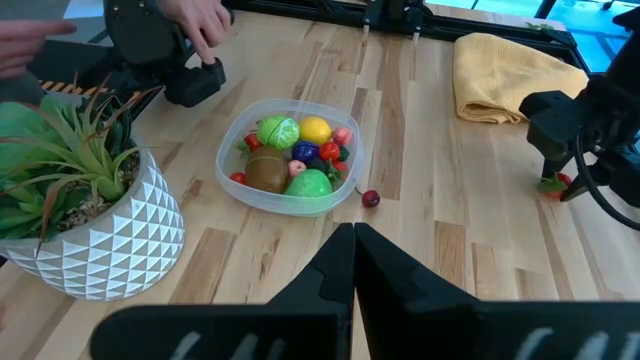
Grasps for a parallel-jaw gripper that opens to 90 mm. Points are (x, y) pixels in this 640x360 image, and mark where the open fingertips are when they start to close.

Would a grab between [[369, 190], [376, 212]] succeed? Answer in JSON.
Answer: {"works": true}

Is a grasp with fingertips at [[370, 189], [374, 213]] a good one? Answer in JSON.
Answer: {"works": true}

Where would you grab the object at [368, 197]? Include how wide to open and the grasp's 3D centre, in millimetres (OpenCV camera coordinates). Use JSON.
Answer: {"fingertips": [[370, 187], [370, 216]], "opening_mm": 45, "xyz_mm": [55, 25, 403]}

